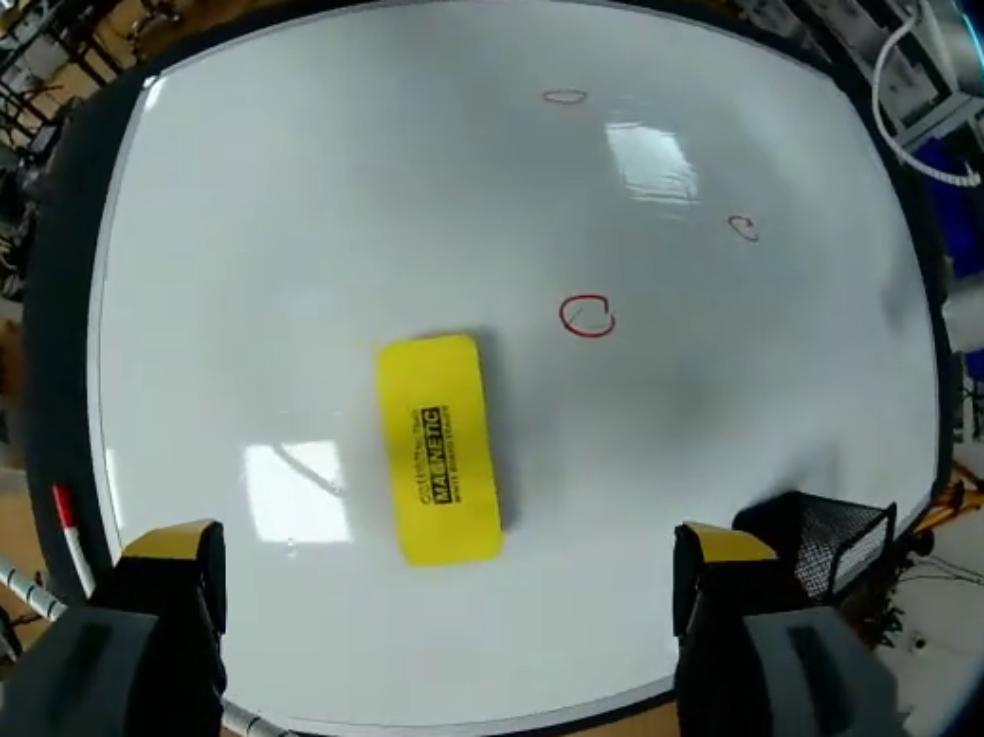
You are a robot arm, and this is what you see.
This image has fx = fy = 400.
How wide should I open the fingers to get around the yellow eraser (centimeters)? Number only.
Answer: 4.6
